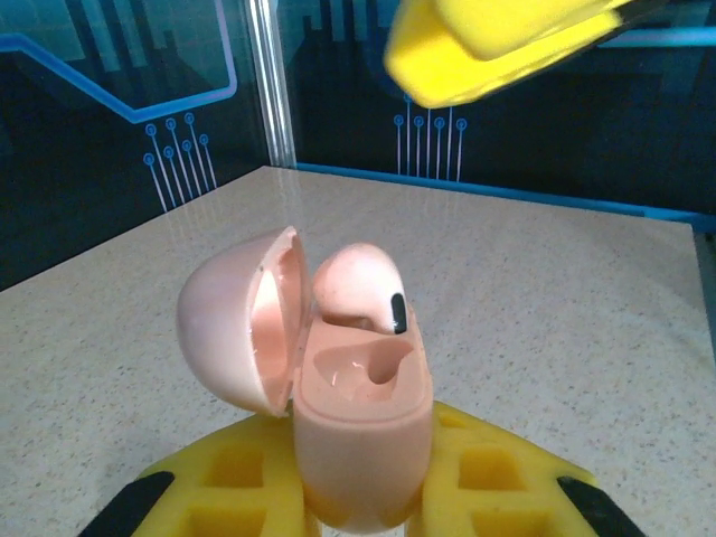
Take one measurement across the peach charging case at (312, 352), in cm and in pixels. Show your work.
True size ≈ 4.6 cm
Edge pixels: (226, 251), (422, 481)
Apparent size = √((422 - 226)² + (481 - 251)²) = 302 px
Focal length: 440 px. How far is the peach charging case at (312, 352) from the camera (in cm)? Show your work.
Distance from the camera = focal length × true size / apparent size = 440 × 4.6 / 302 = 6.7 cm
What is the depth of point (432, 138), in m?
0.728
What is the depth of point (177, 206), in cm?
70.9
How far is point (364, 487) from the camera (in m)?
0.060
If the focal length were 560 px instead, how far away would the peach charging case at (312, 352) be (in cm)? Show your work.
Distance from the camera = focal length × true size / apparent size = 560 × 4.6 / 302 = 8.5 cm
